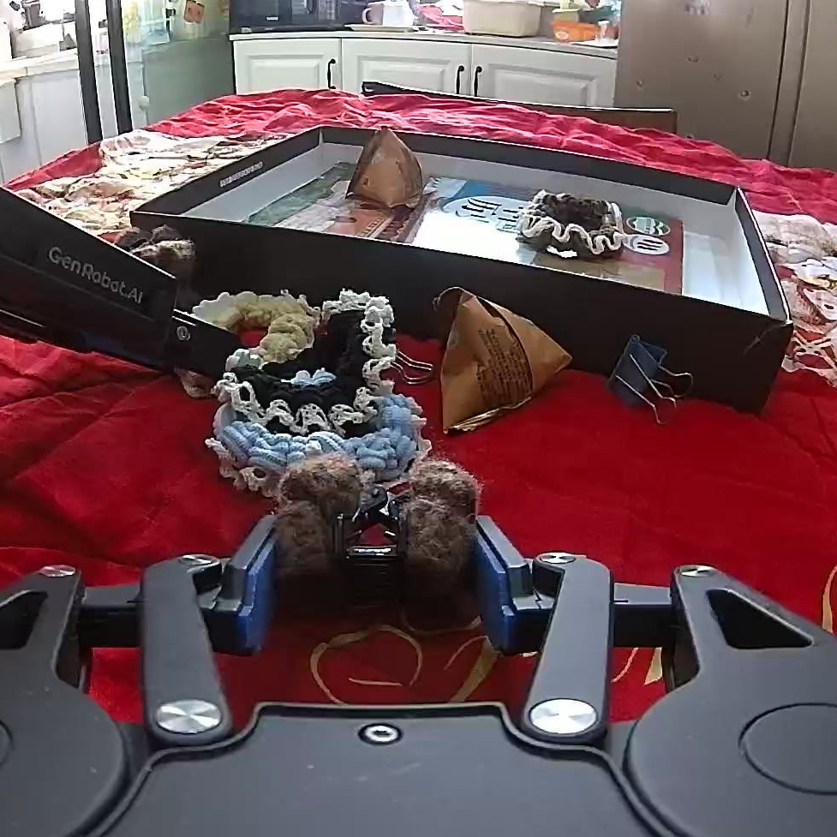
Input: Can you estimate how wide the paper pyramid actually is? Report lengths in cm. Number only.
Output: 4.5
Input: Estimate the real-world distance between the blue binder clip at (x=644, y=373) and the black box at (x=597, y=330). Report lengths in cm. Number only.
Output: 2.5
